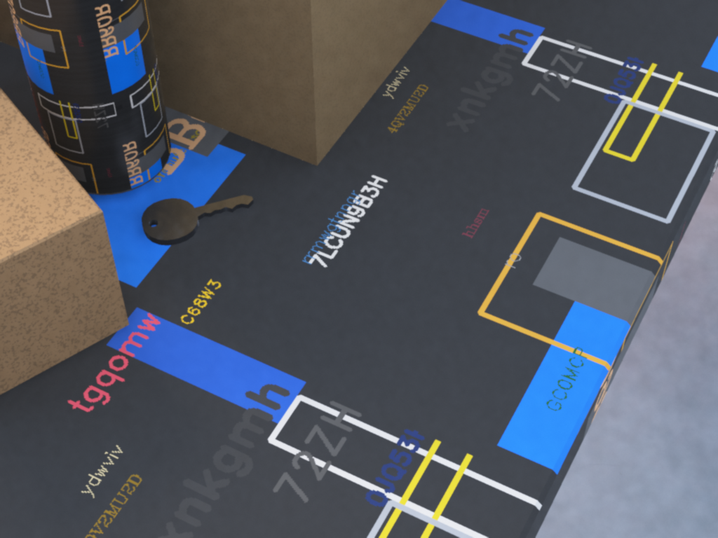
Input: Give the depth of the key at 183,218 relative to the camera. I need it in cm.
Output: Depth: 54.5 cm.
Input: Which is closer to where the photo was taken from, point 593,535 or point 130,122?
Output: Point 130,122, I think.
Input: Which is farther away in this picture, point 202,70 or point 19,303?
Output: Point 202,70.
Input: How far does the camera sit from point 460,253? I need it in cm.
Output: Depth: 53.6 cm.
Input: Between point 81,307 and the key at 183,218, what's the distance? I need it in cm.
Output: Close to 7.5 cm.
Input: What is the Euclidean distance between point 460,253 and point 202,70? I need it in cm.
Output: Estimated: 13.9 cm.
